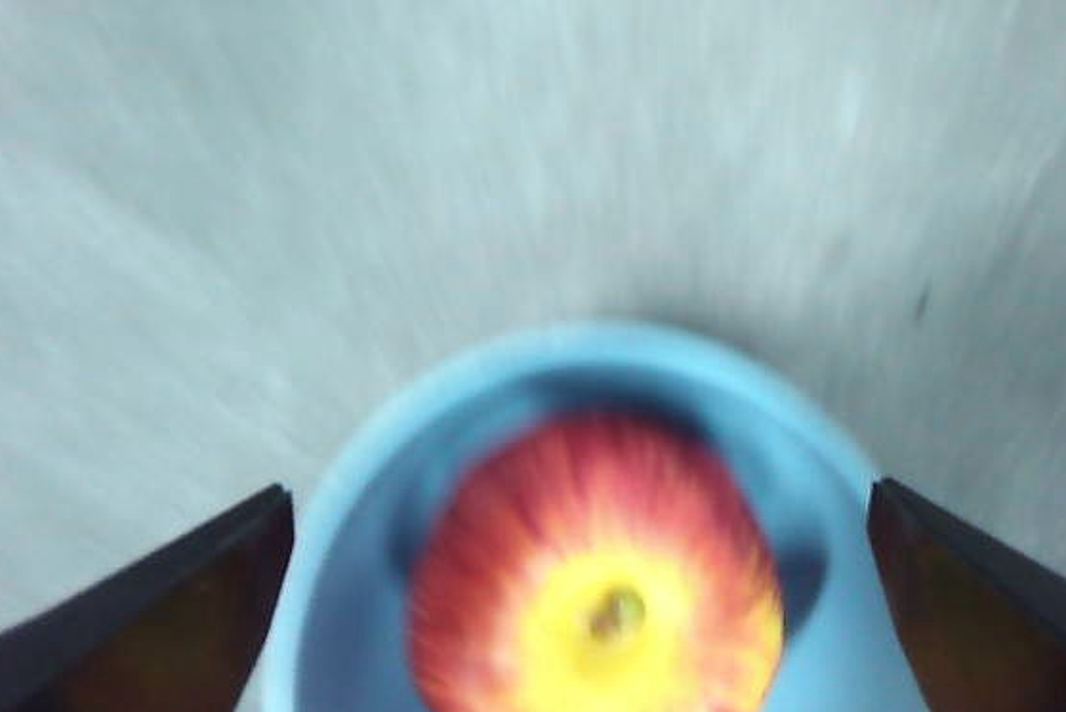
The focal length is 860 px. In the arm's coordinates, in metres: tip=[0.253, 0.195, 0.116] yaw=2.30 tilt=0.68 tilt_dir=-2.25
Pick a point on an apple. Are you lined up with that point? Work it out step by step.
Apple: pixel (597, 600)
Where the gripper would land if lowered straight down: (603, 519)
Error right in the image ≈ -0.001 m
Error up in the image ≈ -0.014 m
Image right, in the arm's axes = (cos(yaw), sin(yaw)) = (cos(2.30), sin(2.30)) = (-0.666, 0.746)
Image up, in the arm's axes = (-sin(yaw), cos(yaw)) = (-0.746, -0.666)
Move = error right · image right + error up · image up = -0.001 · (-0.666, 0.746) + (-0.014) · (-0.746, -0.666) = (0.011, 0.009) m
New position = tip + move = (0.253, 0.195) + (0.011, 0.009) = (0.264, 0.204) m
Distance to move = √(0.011² + 0.009²) = 0.014 m
Lined up (within 0.02 m)? 0.014 < 0.02, so yes
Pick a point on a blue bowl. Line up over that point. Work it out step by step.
Blue bowl: pixel (843, 705)
Where the gripper would land if lowered straight down: (603, 519)
Error right in the image ≈ 0.045 m
Error up in the image ≈ -0.034 m
Image right, in the arm's axes = (cos(yaw), sin(yaw)) = (cos(2.30), sin(2.30)) = (-0.666, 0.746)
Image up, in the arm's axes = (-sin(yaw), cos(yaw)) = (-0.746, -0.666)
Move = error right · image right + error up · image up = 0.045 · (-0.666, 0.746) + (-0.034) · (-0.746, -0.666) = (-0.005, 0.056) m
New position = tip + move = (0.253, 0.195) + (-0.005, 0.056) = (0.248, 0.251) m
Distance to move = √((-0.005)² + 0.056²) = 0.056 m
Lined up before moving (within 0.02 m)? 0.056 ≥ 0.02, so no
